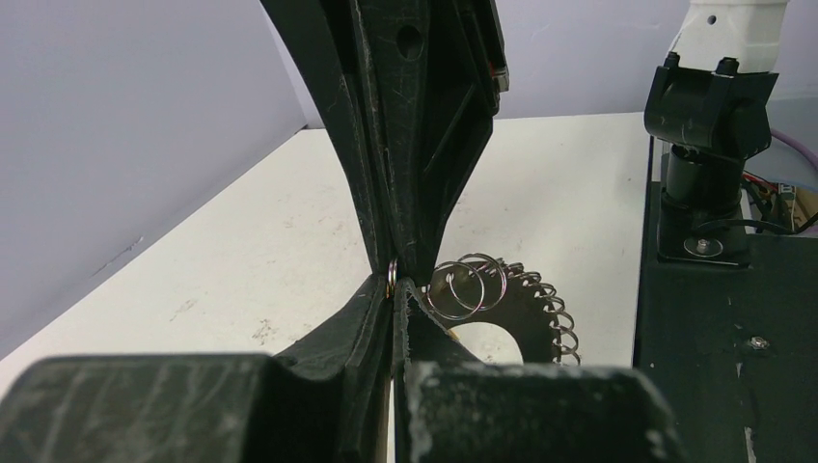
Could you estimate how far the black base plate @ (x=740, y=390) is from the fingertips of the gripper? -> about 283 millimetres
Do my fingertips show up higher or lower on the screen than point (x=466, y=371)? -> higher
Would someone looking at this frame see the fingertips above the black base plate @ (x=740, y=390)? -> yes
